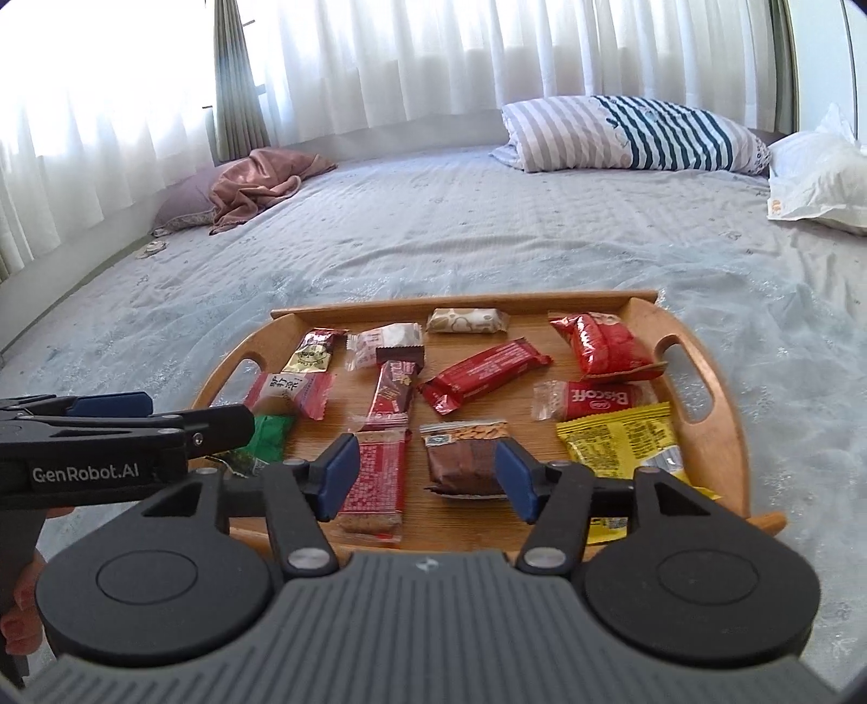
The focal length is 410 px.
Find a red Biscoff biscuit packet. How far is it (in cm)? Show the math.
Position in the image: (483, 372)
Opposite edges: (475, 354), (492, 389)
Span in the image = √((492 − 475)² + (389 − 354)²) = 39 px
Physical span ≈ 2.8 cm
Distance = focal length × physical span / span in the image = 410 × 2.8 / 39 = 29.4 cm
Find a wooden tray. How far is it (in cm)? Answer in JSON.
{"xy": [711, 443], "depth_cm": 18.5}
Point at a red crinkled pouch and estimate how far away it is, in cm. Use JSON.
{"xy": [609, 353], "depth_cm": 24.4}
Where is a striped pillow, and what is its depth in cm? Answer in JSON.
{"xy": [579, 130], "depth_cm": 91.1}
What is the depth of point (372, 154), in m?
1.490
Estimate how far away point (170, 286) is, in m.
0.596
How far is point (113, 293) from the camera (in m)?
0.664
